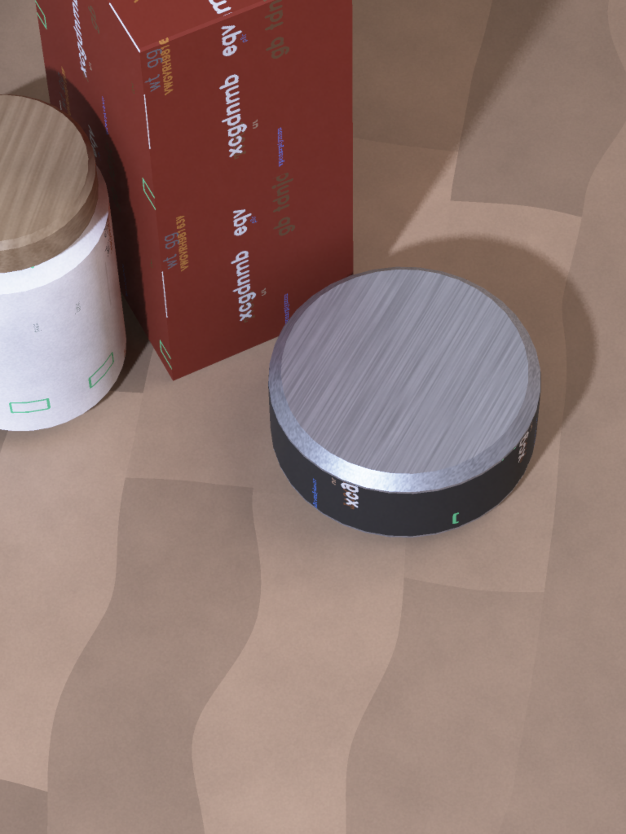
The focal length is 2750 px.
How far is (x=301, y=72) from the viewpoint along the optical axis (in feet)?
2.626

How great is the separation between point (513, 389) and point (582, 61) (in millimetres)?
169

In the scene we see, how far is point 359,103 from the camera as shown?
3.145 feet

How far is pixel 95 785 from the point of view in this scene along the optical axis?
81.6 cm

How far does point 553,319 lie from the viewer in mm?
907

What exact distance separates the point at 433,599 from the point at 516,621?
0.027m

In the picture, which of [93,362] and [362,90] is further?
[362,90]

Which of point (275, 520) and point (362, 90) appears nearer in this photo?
point (275, 520)

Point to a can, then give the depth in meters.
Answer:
(403, 401), 0.848 meters

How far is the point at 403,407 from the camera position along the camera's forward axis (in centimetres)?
84.7

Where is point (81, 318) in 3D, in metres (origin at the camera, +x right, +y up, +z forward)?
(-0.071, 0.030, 0.843)

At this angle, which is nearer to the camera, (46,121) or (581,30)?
(46,121)

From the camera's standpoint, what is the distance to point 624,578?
2.798 ft

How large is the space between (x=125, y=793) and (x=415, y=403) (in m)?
0.148

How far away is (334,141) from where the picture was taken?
834 millimetres

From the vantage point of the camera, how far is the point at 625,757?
0.819m

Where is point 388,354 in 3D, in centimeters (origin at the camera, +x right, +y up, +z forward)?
(2.4, 1.9, 85.8)

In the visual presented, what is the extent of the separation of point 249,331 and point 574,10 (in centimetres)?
18.5
